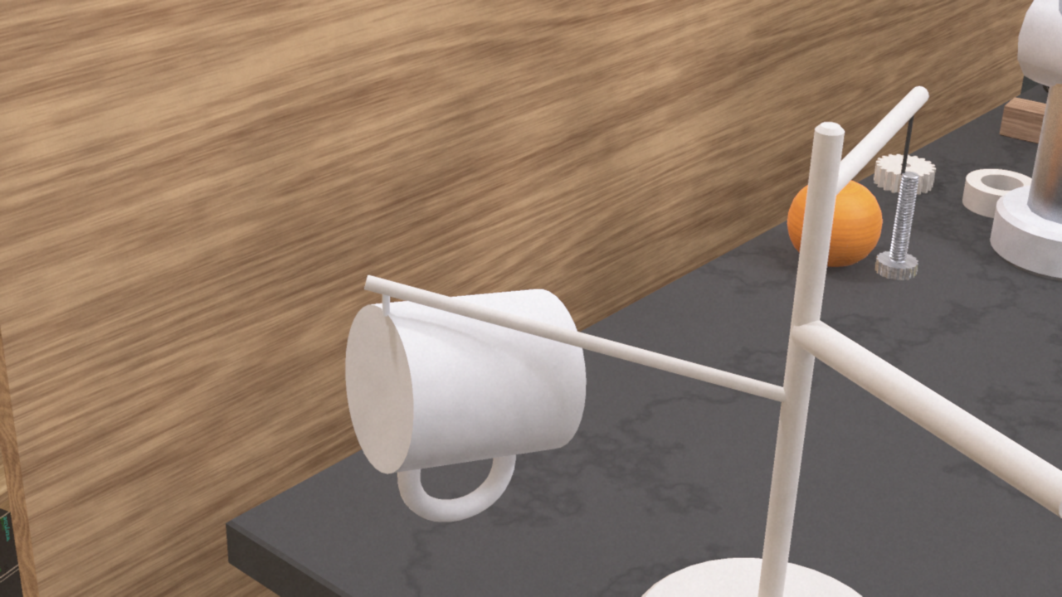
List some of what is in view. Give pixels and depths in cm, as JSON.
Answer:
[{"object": "gear", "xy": [892, 172], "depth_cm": 120.1}, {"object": "bolt", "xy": [898, 255], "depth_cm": 71.2}]

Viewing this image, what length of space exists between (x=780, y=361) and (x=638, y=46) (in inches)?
15.23

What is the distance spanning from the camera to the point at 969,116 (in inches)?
71.14

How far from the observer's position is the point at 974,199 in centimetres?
117.1

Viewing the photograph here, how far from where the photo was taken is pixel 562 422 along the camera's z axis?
0.652 m

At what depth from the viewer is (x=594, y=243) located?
4.250 ft

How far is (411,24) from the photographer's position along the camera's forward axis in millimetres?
1042

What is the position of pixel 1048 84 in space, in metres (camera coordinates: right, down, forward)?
(0.357, -0.147, 1.064)

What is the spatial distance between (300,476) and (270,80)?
0.301 metres

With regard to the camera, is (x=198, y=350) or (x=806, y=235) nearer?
(x=806, y=235)

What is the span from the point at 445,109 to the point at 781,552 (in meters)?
0.517

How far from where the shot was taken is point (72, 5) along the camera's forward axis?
83.6 centimetres

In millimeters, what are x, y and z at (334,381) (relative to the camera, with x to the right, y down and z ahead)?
(-140, 60, 1101)

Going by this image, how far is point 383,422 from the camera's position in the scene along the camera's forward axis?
25.21 inches

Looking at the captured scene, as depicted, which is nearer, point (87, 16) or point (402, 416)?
point (402, 416)

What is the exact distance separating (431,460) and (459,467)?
210 mm

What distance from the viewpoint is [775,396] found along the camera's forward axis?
641mm
